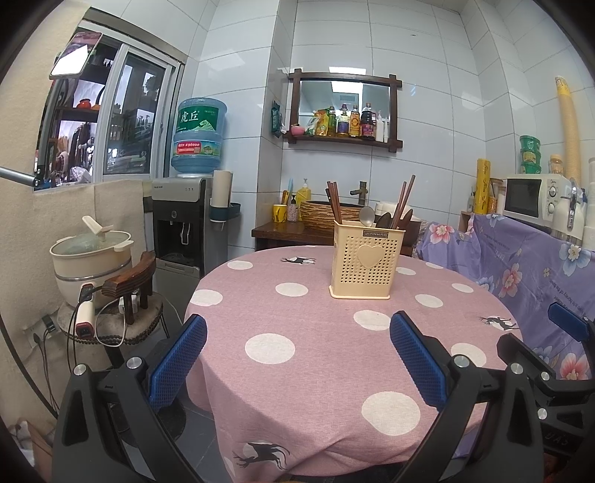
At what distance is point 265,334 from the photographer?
336mm

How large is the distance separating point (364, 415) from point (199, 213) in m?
0.967

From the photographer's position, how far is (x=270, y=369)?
0.261 metres

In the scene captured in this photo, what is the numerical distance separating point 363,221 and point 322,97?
130.5 centimetres

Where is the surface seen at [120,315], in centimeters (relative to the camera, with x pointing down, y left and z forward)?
(17.5, 46.5, 44.6)

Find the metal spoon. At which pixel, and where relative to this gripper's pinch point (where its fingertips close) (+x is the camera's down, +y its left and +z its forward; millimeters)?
(367, 216), offset (-104, -145, 327)

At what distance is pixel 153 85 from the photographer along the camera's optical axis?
0.838 metres

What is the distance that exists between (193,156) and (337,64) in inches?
47.33

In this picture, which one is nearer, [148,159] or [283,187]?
[148,159]

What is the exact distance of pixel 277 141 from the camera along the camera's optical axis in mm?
1333

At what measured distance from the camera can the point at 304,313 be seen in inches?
16.03

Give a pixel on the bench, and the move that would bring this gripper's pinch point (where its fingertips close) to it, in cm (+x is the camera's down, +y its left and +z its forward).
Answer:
[320, 390], offset (13.1, -2.7, 10.0)

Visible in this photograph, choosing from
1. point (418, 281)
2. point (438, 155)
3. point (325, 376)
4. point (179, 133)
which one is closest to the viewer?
point (325, 376)

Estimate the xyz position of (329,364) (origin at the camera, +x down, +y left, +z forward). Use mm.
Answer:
(155, -42, 276)

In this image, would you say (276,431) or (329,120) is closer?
(276,431)

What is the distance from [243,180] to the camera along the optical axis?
115.1 cm

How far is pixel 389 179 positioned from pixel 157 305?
4.707ft

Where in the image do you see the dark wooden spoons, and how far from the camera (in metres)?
(387,219), 0.474 metres

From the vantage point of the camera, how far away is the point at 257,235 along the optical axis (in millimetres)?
1137

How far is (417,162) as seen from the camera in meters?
1.294

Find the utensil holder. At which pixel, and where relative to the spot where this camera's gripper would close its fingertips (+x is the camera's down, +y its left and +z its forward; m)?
[366,266], offset (0.000, -0.141, 0.319)
